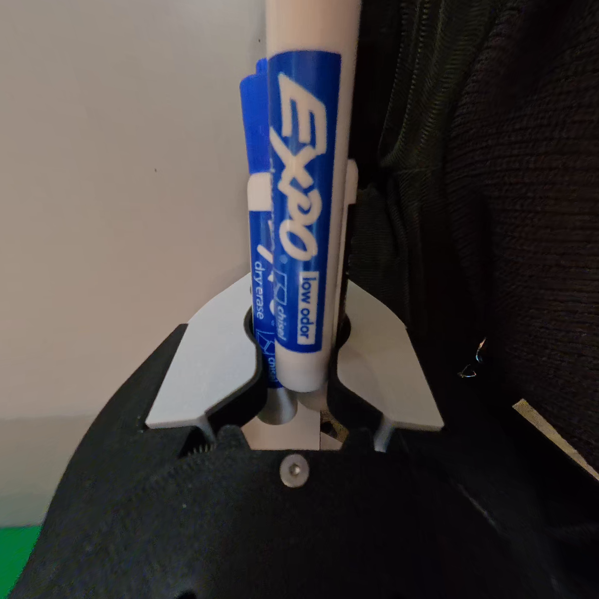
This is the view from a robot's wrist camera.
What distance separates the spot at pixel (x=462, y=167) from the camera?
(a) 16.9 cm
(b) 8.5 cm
(a) 16.9 cm
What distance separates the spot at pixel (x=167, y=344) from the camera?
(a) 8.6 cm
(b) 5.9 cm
(a) 8.6 cm
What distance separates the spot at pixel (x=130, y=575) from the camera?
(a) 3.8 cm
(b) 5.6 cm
(a) 3.8 cm
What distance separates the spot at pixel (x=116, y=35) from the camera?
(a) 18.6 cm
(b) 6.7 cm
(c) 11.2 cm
(c) 11.2 cm
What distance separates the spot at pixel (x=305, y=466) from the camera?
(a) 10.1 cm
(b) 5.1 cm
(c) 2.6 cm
(b) 5.1 cm
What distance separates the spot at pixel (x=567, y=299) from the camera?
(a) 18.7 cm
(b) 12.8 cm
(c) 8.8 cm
(b) 12.8 cm
